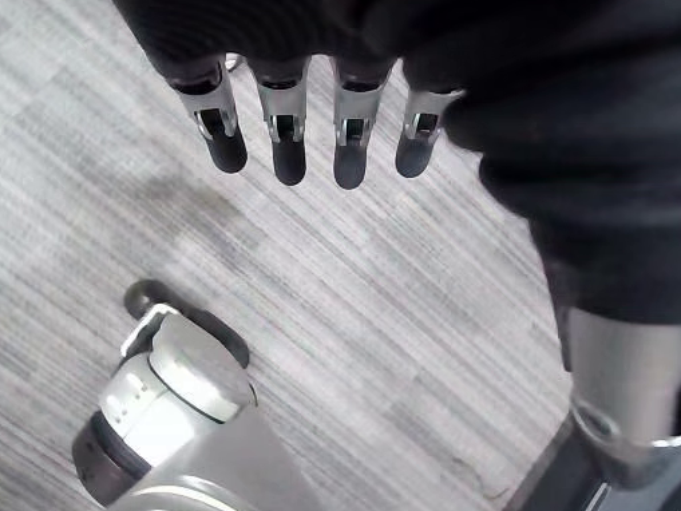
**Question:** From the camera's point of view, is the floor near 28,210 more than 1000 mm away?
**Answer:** nope

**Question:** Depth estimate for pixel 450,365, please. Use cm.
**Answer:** 60.6 cm

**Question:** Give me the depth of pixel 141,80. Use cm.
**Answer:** 53.3 cm

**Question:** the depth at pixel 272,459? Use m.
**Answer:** 0.245 m

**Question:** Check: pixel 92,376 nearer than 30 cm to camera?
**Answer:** nope

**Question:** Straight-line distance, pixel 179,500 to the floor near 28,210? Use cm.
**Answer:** 47.2 cm

